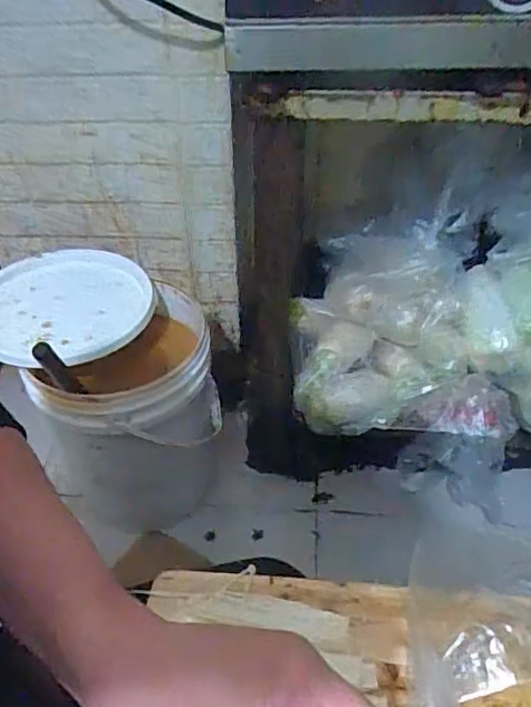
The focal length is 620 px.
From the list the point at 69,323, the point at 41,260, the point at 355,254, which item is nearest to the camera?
the point at 69,323

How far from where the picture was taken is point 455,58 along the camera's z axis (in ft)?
2.32

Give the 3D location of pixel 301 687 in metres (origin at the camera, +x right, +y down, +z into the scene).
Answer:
(0.015, 0.137, 0.250)

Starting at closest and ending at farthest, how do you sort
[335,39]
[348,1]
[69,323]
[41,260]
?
[335,39]
[348,1]
[69,323]
[41,260]

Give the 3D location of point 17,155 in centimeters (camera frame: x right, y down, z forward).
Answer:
(-49.3, -39.2, 123.0)

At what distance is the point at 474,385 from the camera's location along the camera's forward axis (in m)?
1.16

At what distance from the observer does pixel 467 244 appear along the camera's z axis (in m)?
1.26

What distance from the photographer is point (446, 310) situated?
3.881 ft

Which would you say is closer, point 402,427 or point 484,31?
point 484,31

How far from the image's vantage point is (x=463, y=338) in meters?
1.19

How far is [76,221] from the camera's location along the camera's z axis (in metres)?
1.35

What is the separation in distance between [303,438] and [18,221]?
816mm

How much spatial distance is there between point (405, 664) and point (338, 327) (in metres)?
0.73

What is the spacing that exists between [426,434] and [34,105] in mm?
949

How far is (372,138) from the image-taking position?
47.88 inches

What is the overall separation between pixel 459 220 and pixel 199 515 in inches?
32.99

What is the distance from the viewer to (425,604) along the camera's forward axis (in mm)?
586

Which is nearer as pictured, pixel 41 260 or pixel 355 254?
pixel 41 260

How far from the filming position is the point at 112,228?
134.3 centimetres

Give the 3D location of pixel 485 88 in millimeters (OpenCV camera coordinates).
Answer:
(260, -313, 759)

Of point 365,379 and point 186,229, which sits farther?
point 186,229

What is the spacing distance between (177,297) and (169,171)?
247 mm

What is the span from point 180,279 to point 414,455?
0.65m
